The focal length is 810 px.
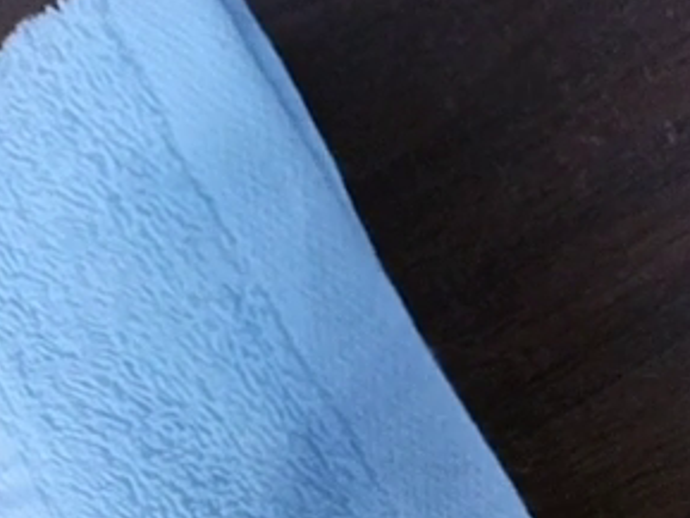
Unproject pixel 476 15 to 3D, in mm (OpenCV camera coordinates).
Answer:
(19, -35, 112)

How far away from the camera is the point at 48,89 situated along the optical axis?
10.5cm

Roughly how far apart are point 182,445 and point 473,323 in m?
0.043

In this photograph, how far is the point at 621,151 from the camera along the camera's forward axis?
0.106 metres

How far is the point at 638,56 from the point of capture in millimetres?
106

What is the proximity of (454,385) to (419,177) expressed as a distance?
2.9cm

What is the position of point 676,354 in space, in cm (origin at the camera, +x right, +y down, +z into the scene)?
(4.5, 1.3, 10.3)

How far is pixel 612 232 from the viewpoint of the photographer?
0.348 feet

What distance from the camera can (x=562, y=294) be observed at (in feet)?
0.352

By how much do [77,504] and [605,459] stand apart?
7.4 centimetres

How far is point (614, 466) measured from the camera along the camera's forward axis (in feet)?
0.343

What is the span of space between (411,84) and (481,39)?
12 mm

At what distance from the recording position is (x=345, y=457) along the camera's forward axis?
0.098m

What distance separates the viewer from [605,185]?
0.350 ft

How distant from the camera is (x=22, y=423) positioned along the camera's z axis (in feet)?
0.360

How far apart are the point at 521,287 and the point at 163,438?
2.06 inches

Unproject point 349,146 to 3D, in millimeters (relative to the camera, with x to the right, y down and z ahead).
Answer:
(1, -16, 115)

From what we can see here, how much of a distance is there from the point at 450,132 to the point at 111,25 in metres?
0.049
